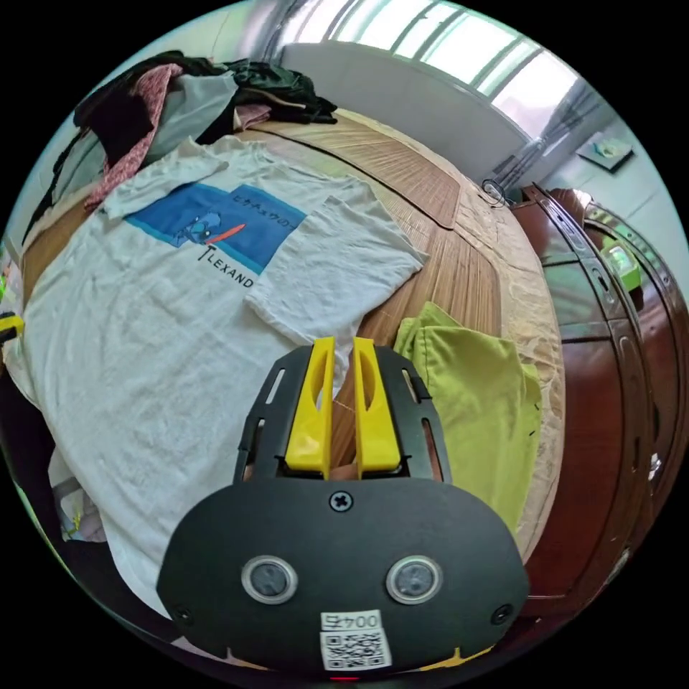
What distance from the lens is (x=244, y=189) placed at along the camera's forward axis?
0.255 metres

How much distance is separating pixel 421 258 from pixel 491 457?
1.111ft

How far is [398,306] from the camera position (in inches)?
11.14

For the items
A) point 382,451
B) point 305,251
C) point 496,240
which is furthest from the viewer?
point 496,240

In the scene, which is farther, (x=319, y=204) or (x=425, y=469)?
(x=319, y=204)

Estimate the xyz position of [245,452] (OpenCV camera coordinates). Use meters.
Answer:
(-0.035, 0.038, 0.062)

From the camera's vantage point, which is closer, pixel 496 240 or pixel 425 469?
pixel 425 469

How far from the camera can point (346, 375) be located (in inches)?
8.59

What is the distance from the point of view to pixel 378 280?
26.7 cm

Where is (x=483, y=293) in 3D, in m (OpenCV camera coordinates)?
(0.325, -0.128, 0.388)

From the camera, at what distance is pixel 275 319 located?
0.202 m

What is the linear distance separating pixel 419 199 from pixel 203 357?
1.957 ft

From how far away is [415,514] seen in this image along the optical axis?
4.0 cm

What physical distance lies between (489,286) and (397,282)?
0.319m

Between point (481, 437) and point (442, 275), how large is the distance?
0.961 feet

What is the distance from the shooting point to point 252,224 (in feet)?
0.781

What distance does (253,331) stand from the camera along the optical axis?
0.645 ft

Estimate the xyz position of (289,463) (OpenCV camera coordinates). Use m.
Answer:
(-0.018, 0.038, 0.059)

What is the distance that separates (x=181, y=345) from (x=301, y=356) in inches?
6.13

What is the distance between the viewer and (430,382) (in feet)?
0.658

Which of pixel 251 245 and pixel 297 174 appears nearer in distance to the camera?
pixel 251 245

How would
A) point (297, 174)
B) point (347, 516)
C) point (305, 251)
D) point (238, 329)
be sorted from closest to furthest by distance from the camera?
point (347, 516)
point (238, 329)
point (305, 251)
point (297, 174)

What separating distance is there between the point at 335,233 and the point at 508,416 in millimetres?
393
